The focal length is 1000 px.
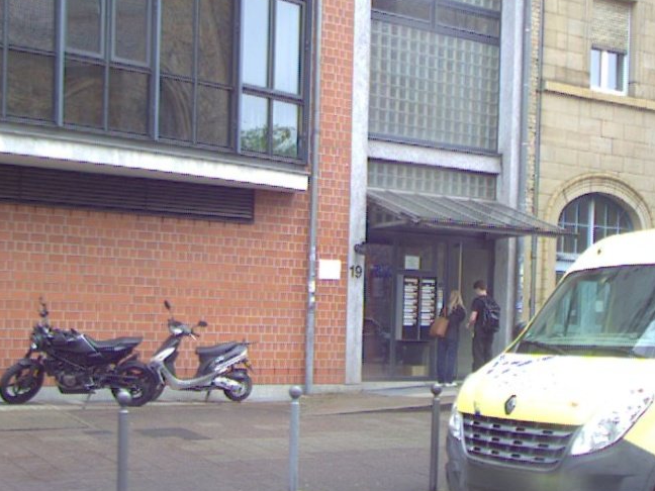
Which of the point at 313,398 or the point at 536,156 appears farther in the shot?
the point at 536,156

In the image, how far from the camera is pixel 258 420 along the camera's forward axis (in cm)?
1128

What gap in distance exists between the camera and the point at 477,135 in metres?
18.3

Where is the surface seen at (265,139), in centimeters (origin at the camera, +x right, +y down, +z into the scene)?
(-92, -148, 1479)

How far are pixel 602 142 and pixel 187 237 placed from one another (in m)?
8.90

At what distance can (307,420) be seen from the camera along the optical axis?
1168cm

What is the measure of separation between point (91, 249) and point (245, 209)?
2.51 m

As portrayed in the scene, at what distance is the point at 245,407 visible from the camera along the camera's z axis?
12.5 metres

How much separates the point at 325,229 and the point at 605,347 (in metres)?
9.14

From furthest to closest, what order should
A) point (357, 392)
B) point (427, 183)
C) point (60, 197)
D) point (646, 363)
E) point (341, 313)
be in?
point (427, 183)
point (341, 313)
point (357, 392)
point (60, 197)
point (646, 363)

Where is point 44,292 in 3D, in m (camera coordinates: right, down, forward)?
(-3.86, 0.61, 13.48)

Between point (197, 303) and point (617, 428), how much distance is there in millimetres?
9016

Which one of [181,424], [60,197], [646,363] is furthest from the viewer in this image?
[60,197]

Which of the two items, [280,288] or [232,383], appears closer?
[232,383]

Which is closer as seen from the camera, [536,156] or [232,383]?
[232,383]

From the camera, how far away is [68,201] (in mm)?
13752

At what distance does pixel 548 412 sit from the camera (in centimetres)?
692

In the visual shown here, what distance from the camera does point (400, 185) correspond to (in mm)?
17422

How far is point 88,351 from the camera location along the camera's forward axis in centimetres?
1287

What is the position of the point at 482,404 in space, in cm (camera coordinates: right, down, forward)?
(115, 114, 735)

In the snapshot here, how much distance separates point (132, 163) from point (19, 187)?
1651 millimetres

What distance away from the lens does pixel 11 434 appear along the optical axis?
31.3 feet

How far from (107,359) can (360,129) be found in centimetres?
594
